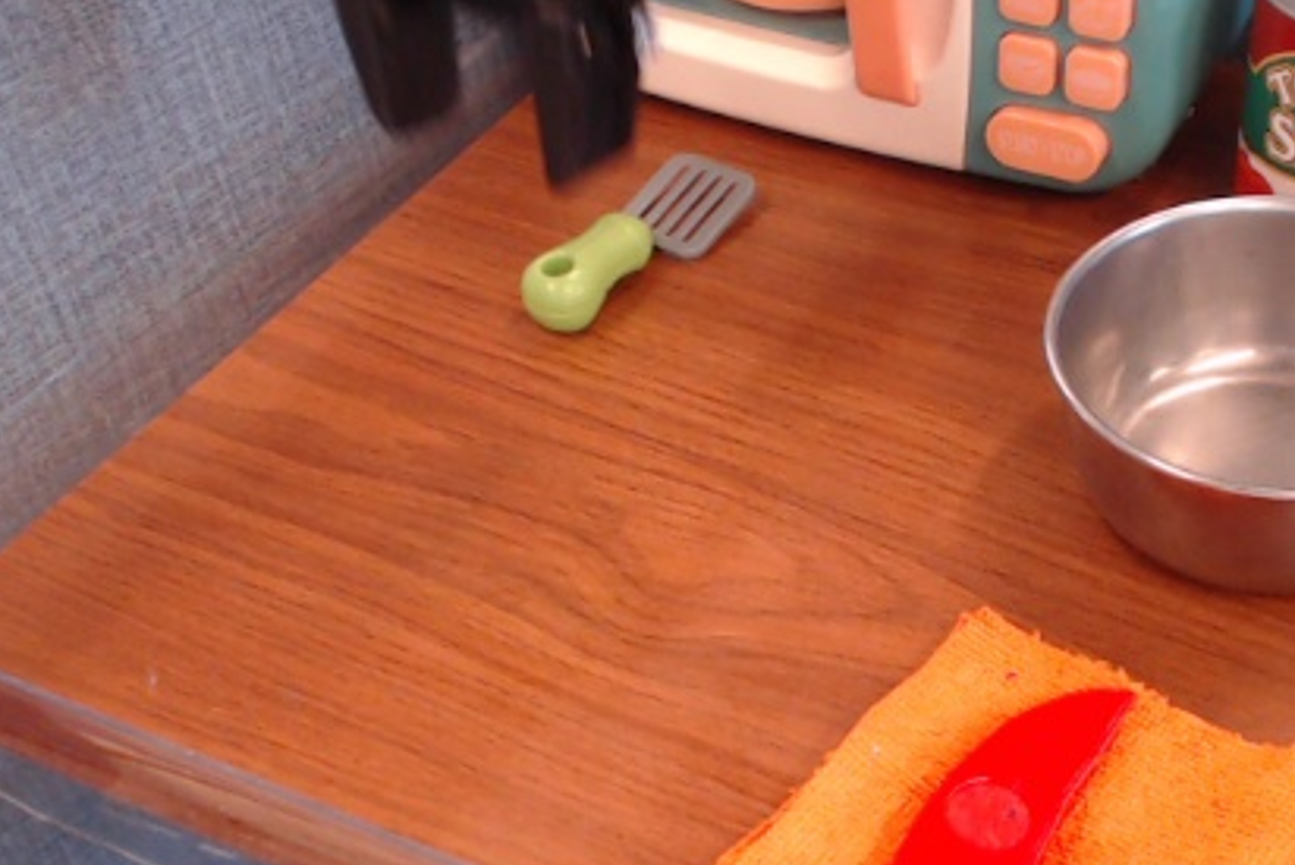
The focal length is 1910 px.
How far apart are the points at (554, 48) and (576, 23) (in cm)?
1.0
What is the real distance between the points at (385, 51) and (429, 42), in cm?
1.6
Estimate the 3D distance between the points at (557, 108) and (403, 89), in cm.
6.3
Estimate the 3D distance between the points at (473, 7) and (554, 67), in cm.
3.6
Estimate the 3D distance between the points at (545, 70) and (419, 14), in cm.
6.5
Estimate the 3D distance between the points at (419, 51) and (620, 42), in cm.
7.9
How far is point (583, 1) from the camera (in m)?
0.448
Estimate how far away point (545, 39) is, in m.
0.453
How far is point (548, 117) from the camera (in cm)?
46.7
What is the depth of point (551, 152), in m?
0.474
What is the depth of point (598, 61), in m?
0.458
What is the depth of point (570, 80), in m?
0.455
